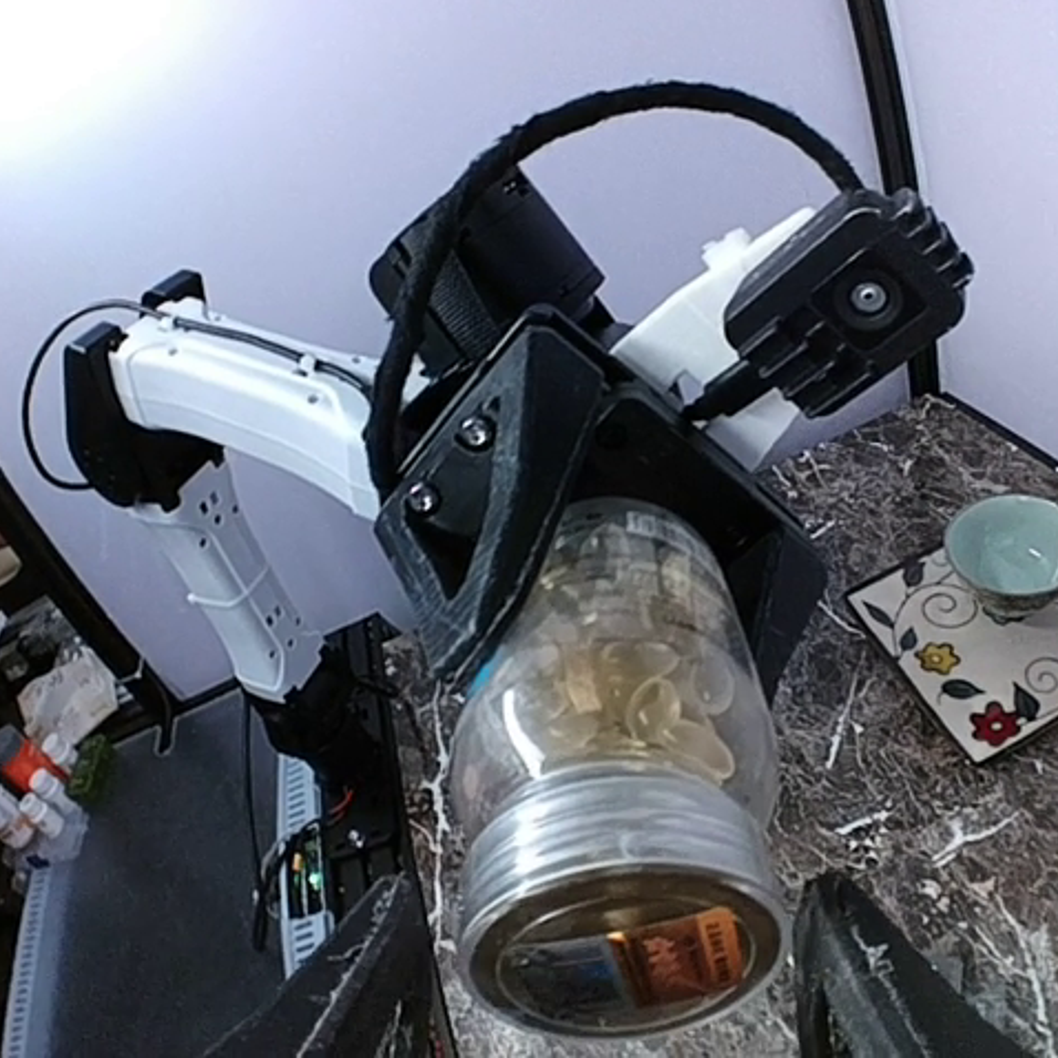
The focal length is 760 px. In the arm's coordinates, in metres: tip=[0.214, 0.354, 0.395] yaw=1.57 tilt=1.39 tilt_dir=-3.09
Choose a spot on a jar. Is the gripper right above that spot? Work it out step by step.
Jar: pixel (614, 769)
Where the gripper would land: (612, 912)
Gap right in the picture: about 0.007 m
Gap up in the picture: about 0.007 m
Picture right, in the arm's axes = (cos(yaw), sin(yaw)) = (cos(1.57), sin(1.57)) = (0.001, 1.000)
Picture up, in the arm's axes = (-sin(yaw), cos(yaw)) = (-1.000, 0.001)
Move = gap right * picture right + gap up * picture up = 0.007 * (0.001, 1.000) + 0.007 * (-1.000, 0.001) = (-0.007, 0.007) m
Target = tip + move = (0.214, 0.354) + (-0.007, 0.007) = (0.207, 0.361) m
Length of the move = sqrt((-0.007)^2 + 0.007^2) = 0.010 m
Lined up (within 0.02 m)? 0.010 < 0.02, so yes
